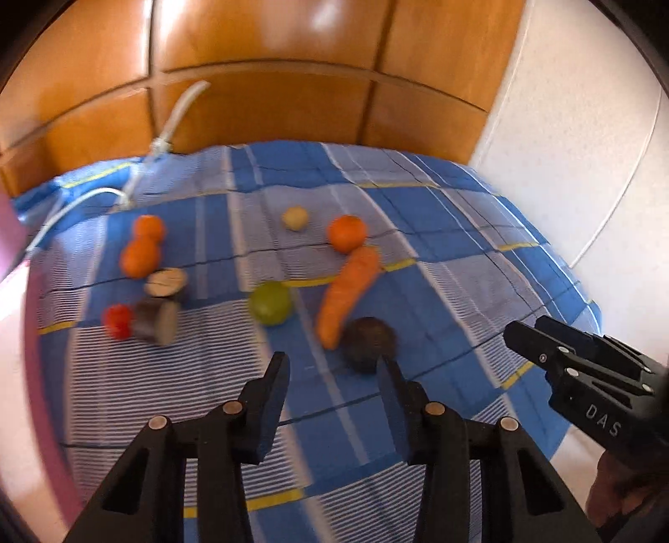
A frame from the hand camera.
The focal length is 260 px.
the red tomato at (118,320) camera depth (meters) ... 0.144
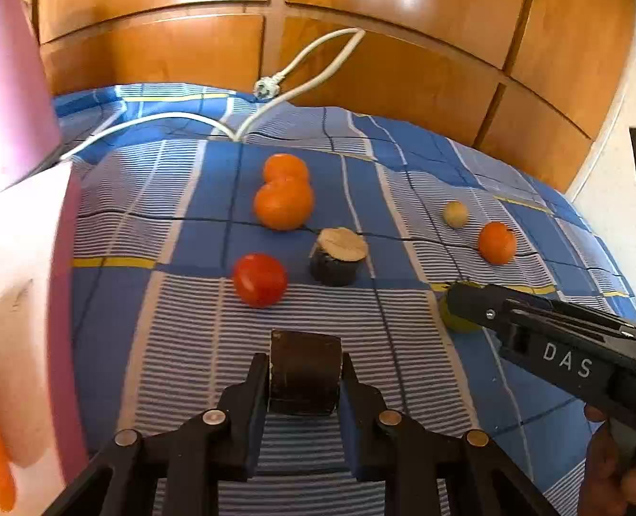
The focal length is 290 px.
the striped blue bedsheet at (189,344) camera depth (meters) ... 0.127
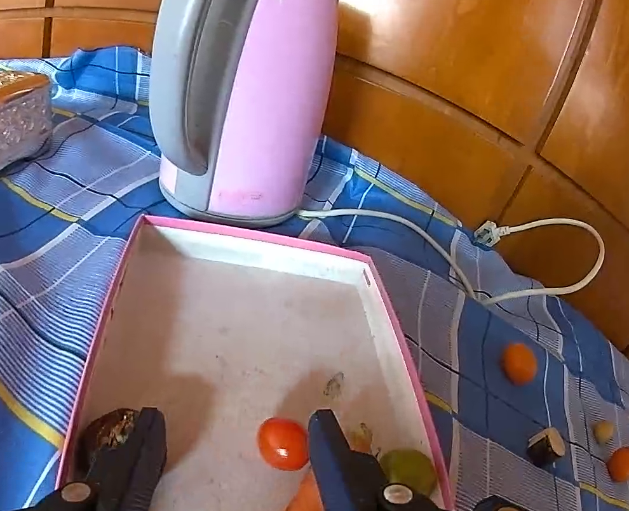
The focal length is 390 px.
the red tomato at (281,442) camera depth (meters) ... 0.173
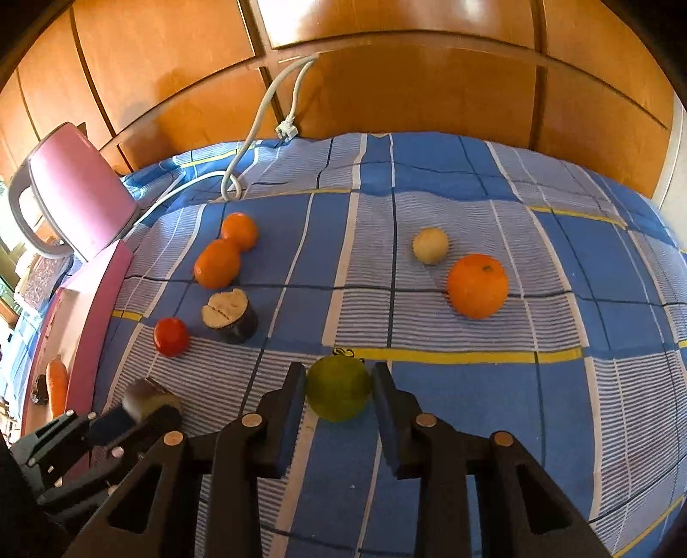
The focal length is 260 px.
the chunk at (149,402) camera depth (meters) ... 0.112
